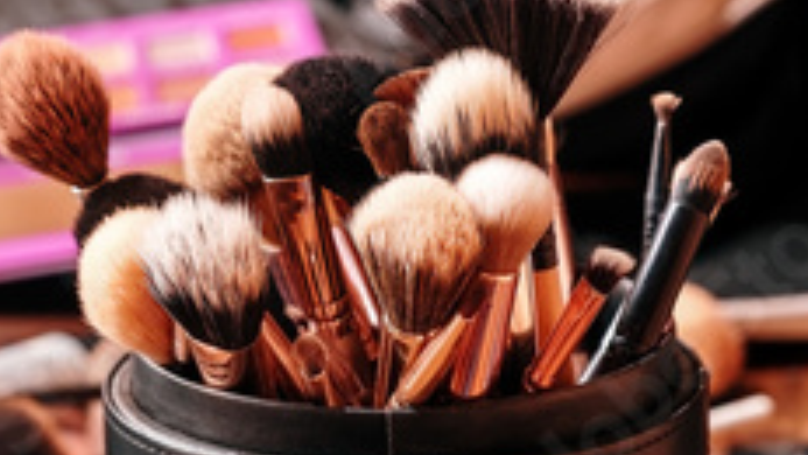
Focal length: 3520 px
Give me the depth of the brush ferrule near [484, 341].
Depth: 0.749 metres.
